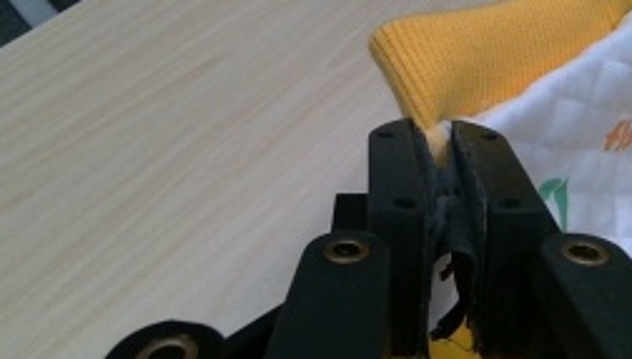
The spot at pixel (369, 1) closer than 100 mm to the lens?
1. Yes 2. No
2.
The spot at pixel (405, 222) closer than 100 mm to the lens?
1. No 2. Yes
2.
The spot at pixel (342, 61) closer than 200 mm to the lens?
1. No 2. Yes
1.
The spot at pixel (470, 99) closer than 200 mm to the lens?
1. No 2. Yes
2.
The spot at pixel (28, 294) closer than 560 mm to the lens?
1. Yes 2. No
1.
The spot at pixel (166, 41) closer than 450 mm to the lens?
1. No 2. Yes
2.
